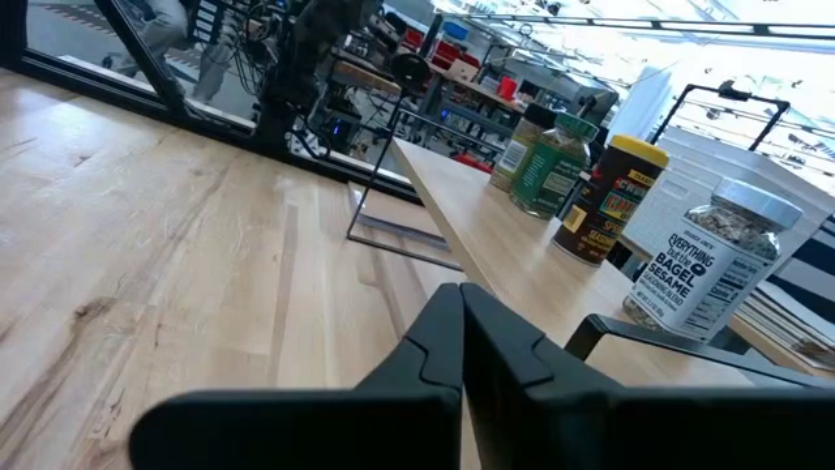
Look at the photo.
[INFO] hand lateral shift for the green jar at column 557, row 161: right: 13.4 centimeters
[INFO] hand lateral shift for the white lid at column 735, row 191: right: 18.1 centimeters
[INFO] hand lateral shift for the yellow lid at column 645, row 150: right: 17.8 centimeters
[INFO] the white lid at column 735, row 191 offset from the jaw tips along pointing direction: 14.9 centimeters
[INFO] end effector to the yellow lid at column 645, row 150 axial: 25.3 centimeters
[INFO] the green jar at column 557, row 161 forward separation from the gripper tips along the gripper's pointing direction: 33.6 centimeters
